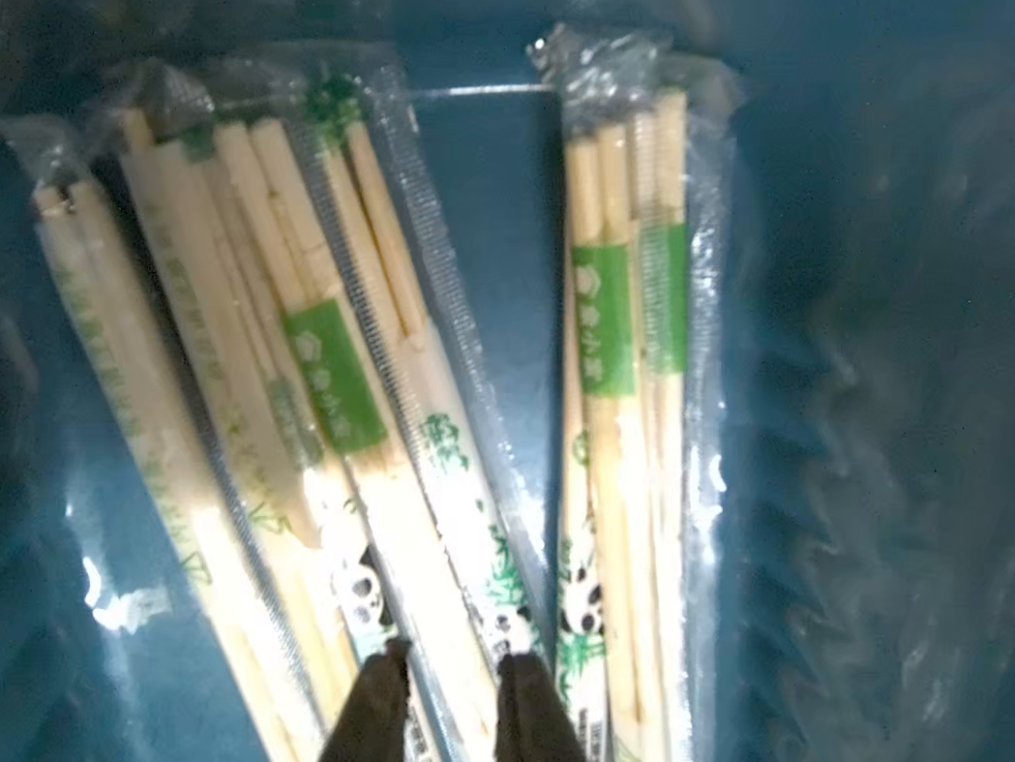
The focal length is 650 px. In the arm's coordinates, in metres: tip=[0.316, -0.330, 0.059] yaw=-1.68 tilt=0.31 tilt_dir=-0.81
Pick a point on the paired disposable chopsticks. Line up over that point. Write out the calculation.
Paired disposable chopsticks: at (381, 504)
Where the gripper would land: (419, 544)
Error right in the image ~ -0.008 m
Error up in the image ~ 0.008 m
Image right, in the arm's axes = (cos(yaw), sin(yaw)) = (cos(-1.68), sin(-1.68)) = (-0.109, -0.994)
Image up, in the arm's axes = (-sin(yaw), cos(yaw)) = (0.994, -0.109)
Move = error right * image right + error up * image up = -0.008 * (-0.109, -0.994) + 0.008 * (0.994, -0.109) = (0.009, 0.007) m
Goal = tip + move = (0.316, -0.330) + (0.009, 0.007) = (0.325, -0.323) m
Length of the move = sqrt(0.009**2 + 0.007**2) = 0.011 m
Lined up to begin with (within 0.02 m)? 0.011 < 0.02, so yes
